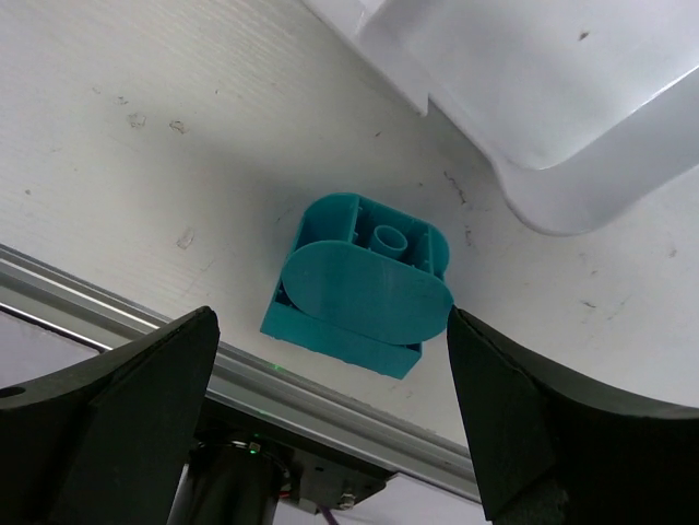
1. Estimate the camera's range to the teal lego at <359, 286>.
Around 14.9 centimeters.
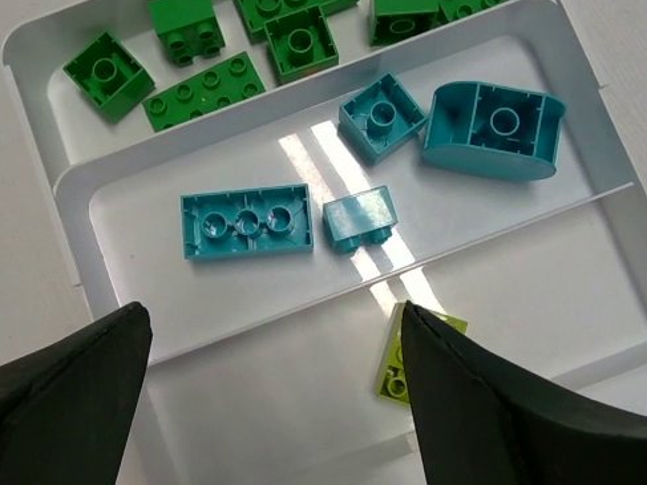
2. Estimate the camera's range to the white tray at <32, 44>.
Around 26.2 centimeters.
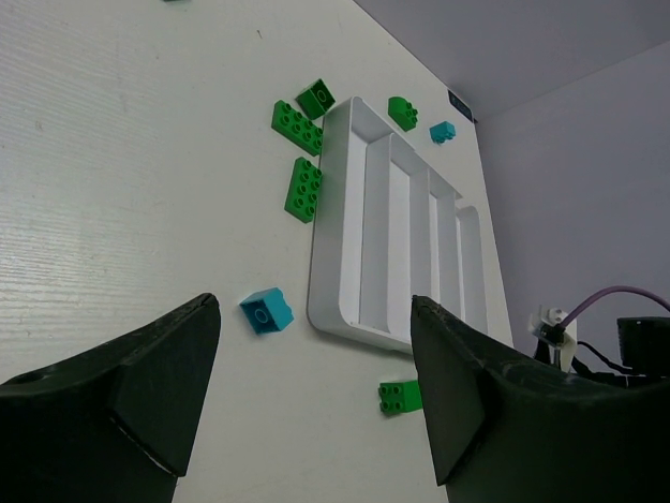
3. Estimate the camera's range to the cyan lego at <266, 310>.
Around 33.9 centimeters.
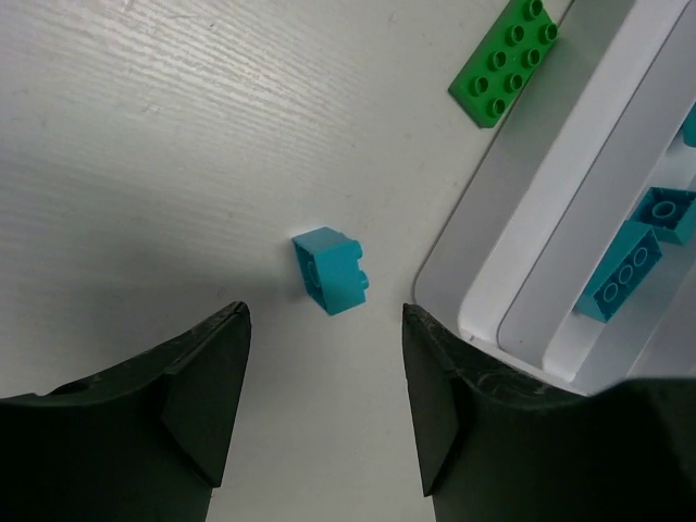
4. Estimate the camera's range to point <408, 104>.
Around 21.4 centimeters.
